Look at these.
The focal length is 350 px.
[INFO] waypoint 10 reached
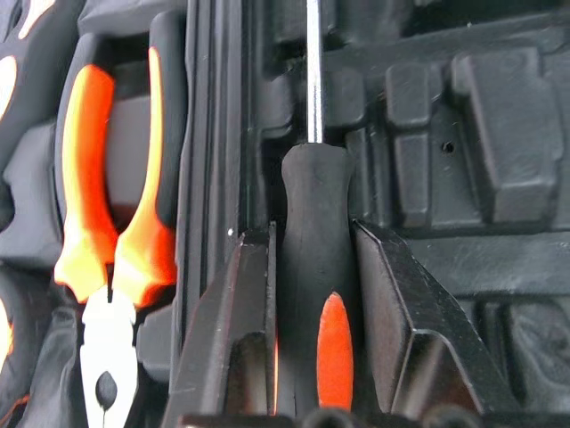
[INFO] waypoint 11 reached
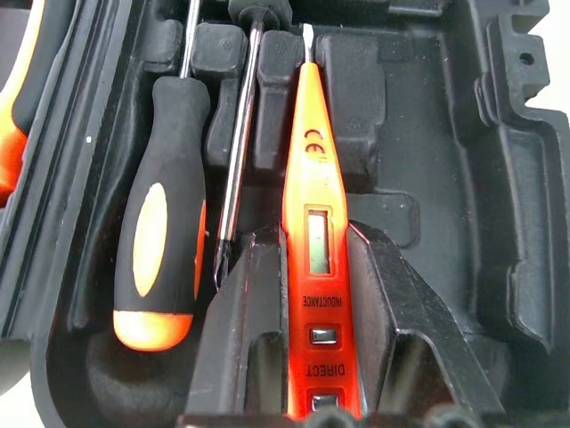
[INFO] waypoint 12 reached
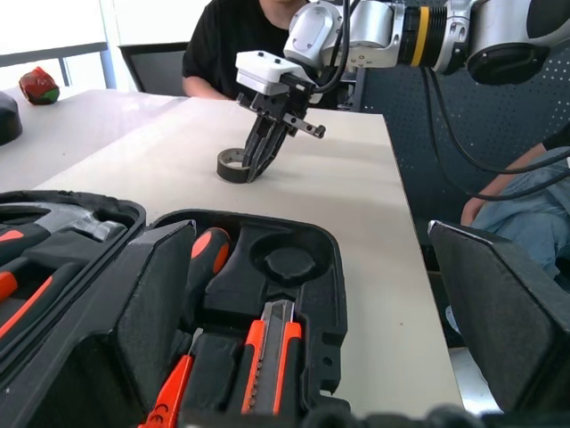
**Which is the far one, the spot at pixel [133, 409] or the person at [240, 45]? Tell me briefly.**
The person at [240, 45] is the farther one.

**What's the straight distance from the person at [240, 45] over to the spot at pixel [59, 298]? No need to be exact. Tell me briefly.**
About 0.82 m apart.

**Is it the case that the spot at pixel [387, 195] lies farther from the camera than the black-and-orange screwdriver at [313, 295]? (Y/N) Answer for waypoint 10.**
Y.

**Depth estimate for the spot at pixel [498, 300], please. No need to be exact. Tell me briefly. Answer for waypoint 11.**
0.10 m, roughly.

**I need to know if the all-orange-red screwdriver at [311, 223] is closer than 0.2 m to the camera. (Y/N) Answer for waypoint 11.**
Y.

